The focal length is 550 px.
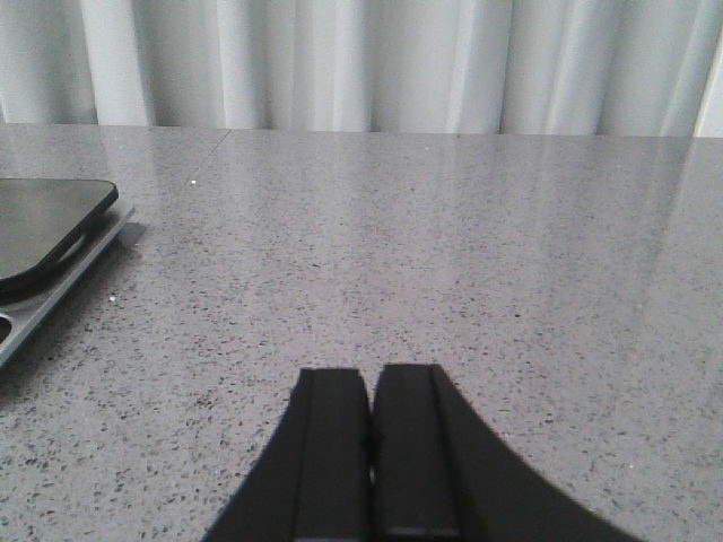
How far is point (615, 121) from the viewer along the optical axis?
27.32 inches

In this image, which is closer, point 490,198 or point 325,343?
point 325,343

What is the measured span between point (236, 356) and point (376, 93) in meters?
0.49

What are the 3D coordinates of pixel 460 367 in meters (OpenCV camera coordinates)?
(0.049, 0.053, 0.268)

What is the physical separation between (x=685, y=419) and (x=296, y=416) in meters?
0.22

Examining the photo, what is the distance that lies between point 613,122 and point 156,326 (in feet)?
2.03

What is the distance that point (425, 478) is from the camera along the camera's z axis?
0.257 feet

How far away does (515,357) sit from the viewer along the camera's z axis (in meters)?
0.28

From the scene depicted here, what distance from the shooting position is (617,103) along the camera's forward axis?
2.248 ft

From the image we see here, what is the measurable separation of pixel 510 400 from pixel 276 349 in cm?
11.3

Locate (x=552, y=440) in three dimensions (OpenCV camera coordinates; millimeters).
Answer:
(79, 74, 227)

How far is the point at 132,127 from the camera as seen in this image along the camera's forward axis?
0.66m

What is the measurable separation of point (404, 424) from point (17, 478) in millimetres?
181

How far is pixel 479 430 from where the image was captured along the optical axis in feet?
0.28

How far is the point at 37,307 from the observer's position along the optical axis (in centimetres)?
26.5

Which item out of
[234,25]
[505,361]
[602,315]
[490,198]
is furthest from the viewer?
[234,25]

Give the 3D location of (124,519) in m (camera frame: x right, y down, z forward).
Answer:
(-0.079, 0.088, 0.189)

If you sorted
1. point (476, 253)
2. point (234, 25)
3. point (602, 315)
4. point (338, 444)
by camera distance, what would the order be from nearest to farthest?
point (338, 444)
point (602, 315)
point (476, 253)
point (234, 25)

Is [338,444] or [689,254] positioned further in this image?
[689,254]

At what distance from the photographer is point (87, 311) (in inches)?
11.91

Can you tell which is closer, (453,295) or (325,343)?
(325,343)

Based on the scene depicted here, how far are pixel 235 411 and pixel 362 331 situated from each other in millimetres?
82

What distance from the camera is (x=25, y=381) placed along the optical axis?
0.25 meters
